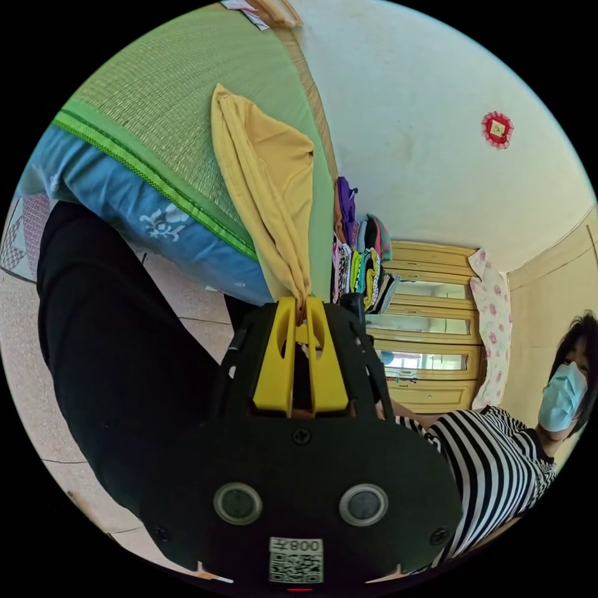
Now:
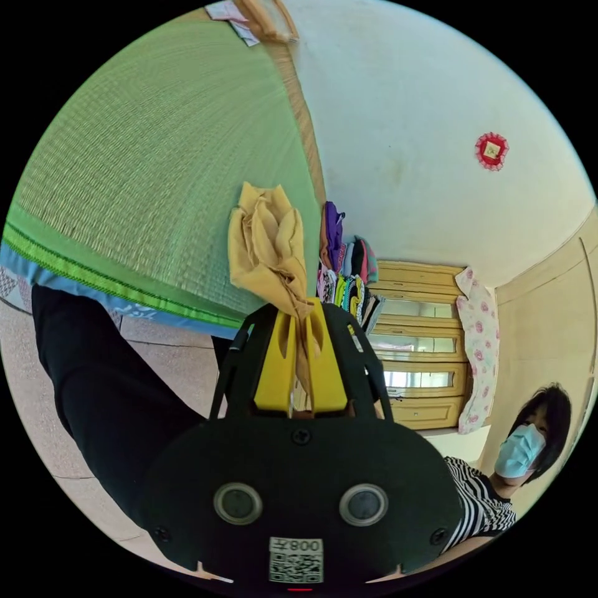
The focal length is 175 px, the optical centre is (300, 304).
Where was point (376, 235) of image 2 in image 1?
[388, 213]
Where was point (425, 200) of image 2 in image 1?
[436, 178]
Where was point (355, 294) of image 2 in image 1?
[371, 267]
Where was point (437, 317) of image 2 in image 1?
[451, 298]
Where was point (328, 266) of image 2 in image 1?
[343, 241]
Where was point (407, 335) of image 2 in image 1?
[421, 315]
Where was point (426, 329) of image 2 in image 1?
[440, 309]
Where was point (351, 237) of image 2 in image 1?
[363, 215]
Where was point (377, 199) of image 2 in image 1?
[389, 175]
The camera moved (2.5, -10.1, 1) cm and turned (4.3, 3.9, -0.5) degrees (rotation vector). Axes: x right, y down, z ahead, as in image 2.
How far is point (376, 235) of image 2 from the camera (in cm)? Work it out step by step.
Match in image 1: (388, 213)
Lens distortion: too large to triangulate
Depth ≈ 183.0 cm
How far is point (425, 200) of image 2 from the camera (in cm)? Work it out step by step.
Match in image 1: (436, 178)
Lens distortion: too large to triangulate
Depth ≈ 118.3 cm
